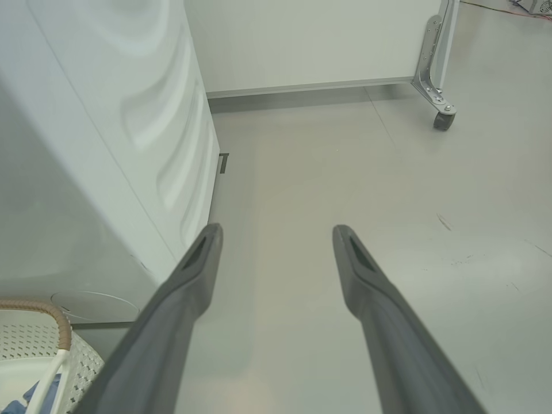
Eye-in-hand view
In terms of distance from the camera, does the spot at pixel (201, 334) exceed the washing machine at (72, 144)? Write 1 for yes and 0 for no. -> 1
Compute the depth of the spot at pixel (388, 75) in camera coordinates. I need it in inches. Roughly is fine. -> 32 in
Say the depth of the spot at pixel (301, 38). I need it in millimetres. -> 718 mm
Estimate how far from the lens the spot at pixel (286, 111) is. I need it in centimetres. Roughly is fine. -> 87 cm
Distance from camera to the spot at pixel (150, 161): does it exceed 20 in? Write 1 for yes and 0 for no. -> 0
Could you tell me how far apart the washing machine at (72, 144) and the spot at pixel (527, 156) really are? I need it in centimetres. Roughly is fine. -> 87 cm
